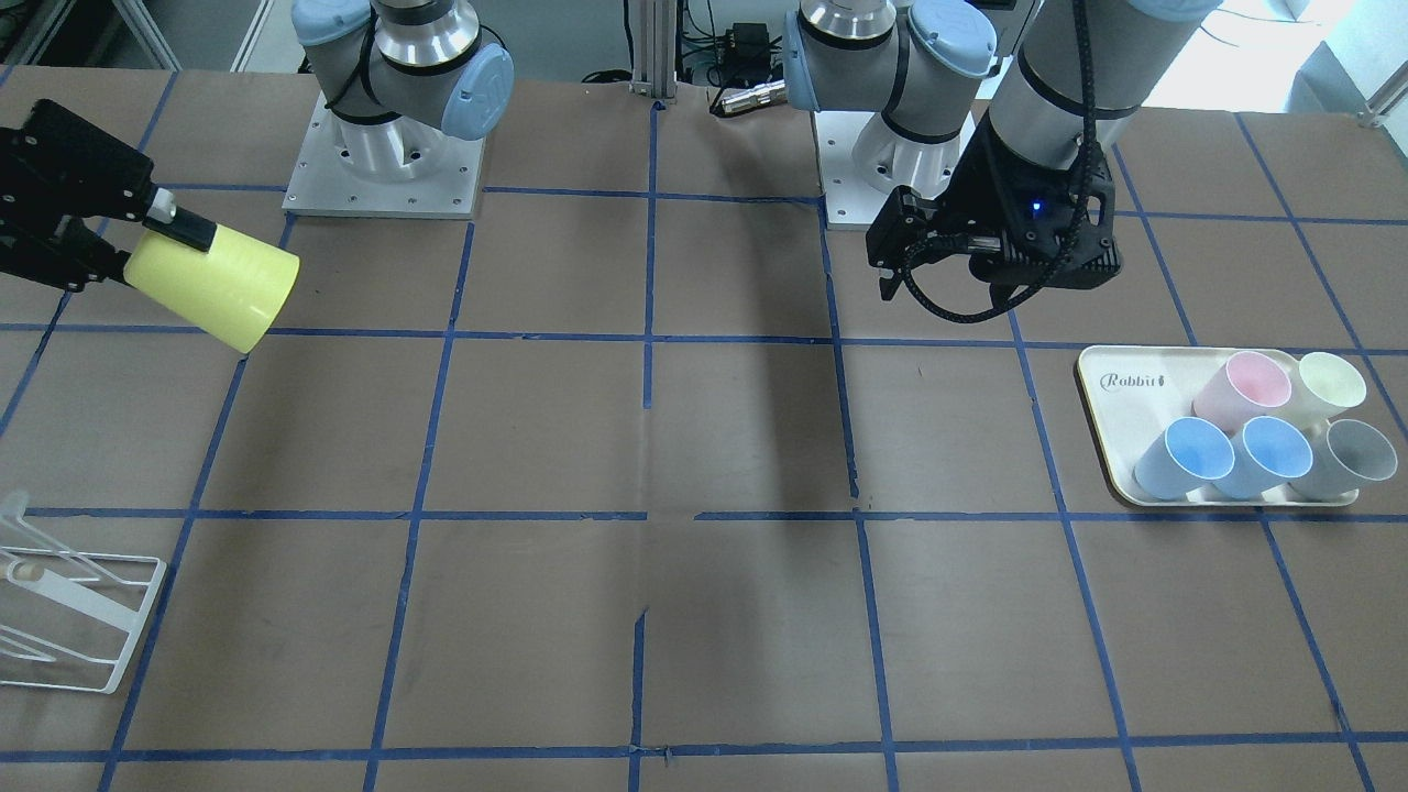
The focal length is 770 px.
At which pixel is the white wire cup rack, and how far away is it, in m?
(69, 624), 0.758 m
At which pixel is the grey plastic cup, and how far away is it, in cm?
(1345, 455), 87.9 cm
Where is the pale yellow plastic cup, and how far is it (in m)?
(1322, 385), 0.922 m
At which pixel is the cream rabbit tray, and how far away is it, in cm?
(1132, 394), 95.4 cm
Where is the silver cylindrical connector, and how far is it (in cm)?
(766, 95), 117.0 cm
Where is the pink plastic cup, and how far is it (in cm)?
(1249, 386), 92.2 cm
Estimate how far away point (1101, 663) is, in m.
0.80
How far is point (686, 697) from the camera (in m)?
0.76
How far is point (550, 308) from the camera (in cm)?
98.7
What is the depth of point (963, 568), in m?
0.84
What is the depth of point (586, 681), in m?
0.77
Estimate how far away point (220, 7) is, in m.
2.54
